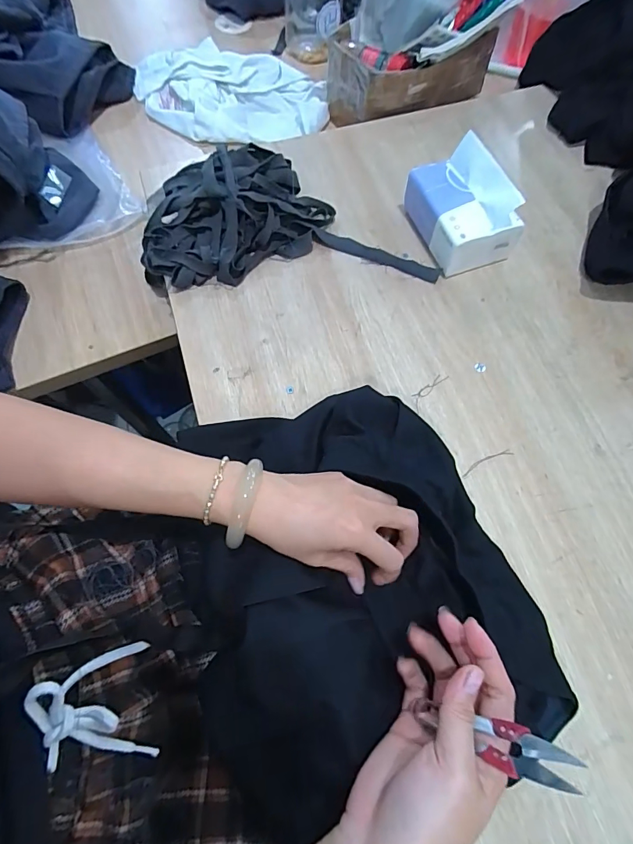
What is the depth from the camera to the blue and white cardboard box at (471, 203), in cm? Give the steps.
Edges: (432, 163), (499, 262)
Actual span across the view ~ 13.6 cm
Span in the image = sqrt((499 - 432)**2 + (262 - 163)**2) = 120 px
Focal length ~ 420 px
Distance from the camera = focal length * actual span / span in the image = 420 * 13.6 / 120 = 47.6 cm
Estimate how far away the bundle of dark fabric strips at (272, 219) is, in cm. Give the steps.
Edges: (145, 280), (439, 270)
Actual span across the view ~ 34.0 cm
Span in the image = sqrt((439 - 145)**2 + (280 - 270)**2) = 294 px
Distance from the camera = focal length * actual span / span in the image = 420 * 34.0 / 294 = 48.6 cm
